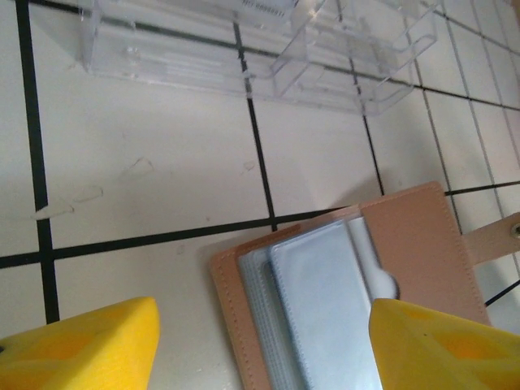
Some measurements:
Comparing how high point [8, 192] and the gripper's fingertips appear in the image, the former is higher.
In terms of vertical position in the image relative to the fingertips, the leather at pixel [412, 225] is further up.
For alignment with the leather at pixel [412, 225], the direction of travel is right.
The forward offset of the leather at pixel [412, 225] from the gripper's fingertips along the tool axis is 9.6 centimeters.
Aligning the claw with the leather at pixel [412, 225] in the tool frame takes 9.0 centimeters to the right and 2.8 centimeters down.
